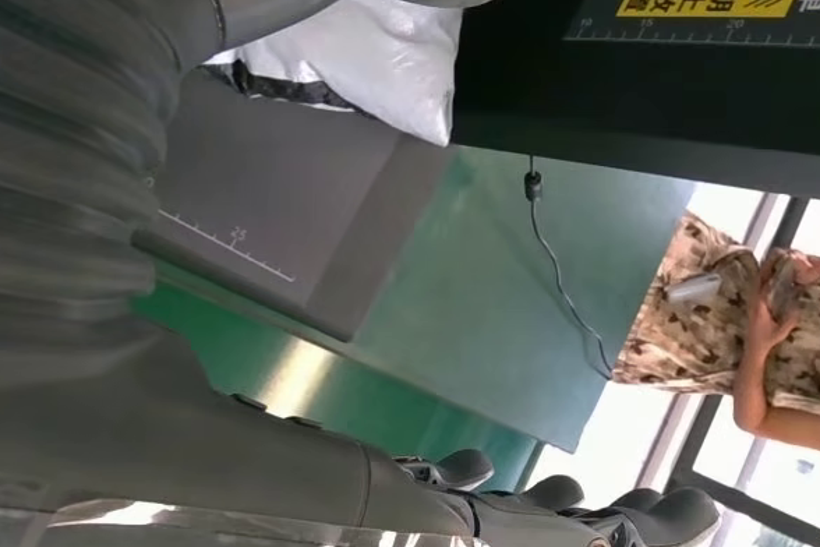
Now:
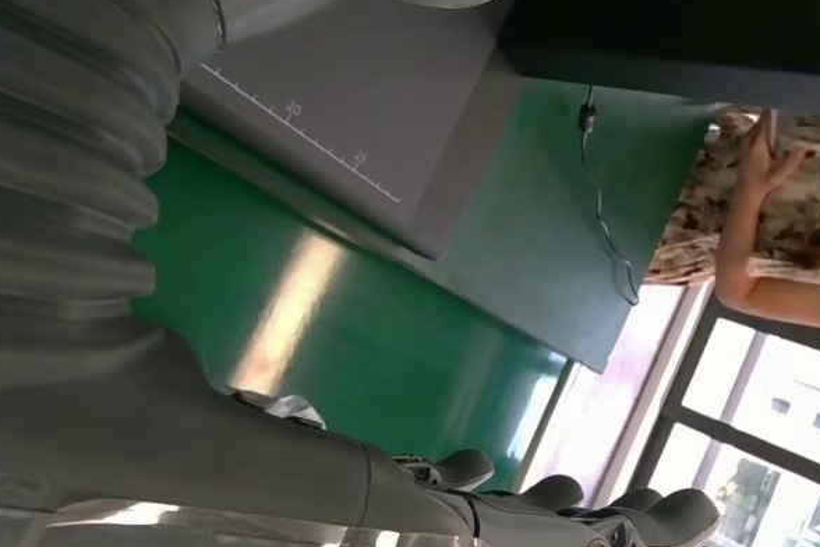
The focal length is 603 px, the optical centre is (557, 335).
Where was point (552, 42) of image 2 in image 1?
[467, 109]
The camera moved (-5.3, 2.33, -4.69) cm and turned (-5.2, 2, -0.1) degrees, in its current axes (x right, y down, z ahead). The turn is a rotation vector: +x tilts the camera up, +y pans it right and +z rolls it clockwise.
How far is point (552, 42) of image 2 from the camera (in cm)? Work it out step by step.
In image 1: (467, 109)
Lens distortion: small
With the camera's turn undone = (467, 109) rotated by (5.2, -2, 0.1) degrees = (442, 42)
Disparity in x = 442 - 552 = -110 px
Pixels from centre = 442 - 557 = -115 px
Depth = (focal length * move right - pixels from centre * move ahead) / disparity = (603 * (-5.3) - (-115) * (-4.69)) / (-110) = (-3195.9 - 539.35) / (-110) = -3735.25 / (-110) = 34.0 cm
